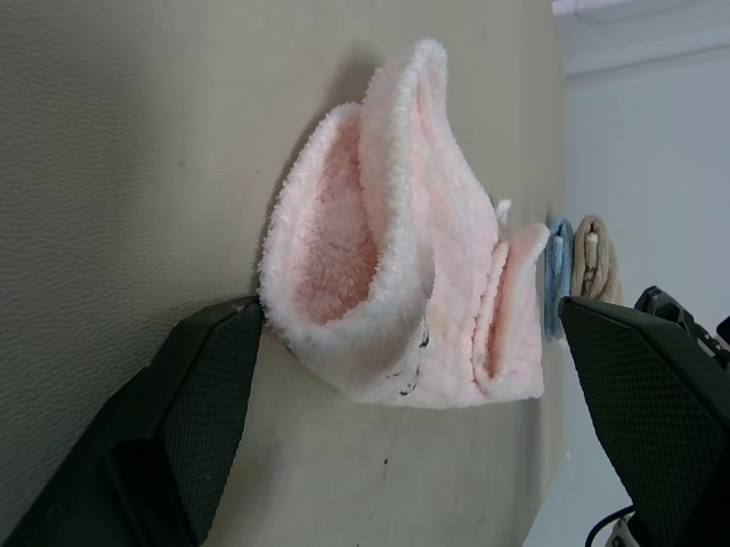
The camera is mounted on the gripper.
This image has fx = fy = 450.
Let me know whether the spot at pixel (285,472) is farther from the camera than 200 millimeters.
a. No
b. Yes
a. No
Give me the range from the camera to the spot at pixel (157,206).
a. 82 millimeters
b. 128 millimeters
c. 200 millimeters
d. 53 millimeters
a. 82 millimeters
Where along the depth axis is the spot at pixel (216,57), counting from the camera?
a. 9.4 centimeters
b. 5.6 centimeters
a. 9.4 centimeters
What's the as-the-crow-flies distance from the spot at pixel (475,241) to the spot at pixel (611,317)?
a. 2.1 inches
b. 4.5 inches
b. 4.5 inches
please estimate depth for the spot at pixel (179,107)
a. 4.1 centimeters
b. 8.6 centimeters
b. 8.6 centimeters
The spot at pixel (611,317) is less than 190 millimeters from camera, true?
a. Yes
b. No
a. Yes
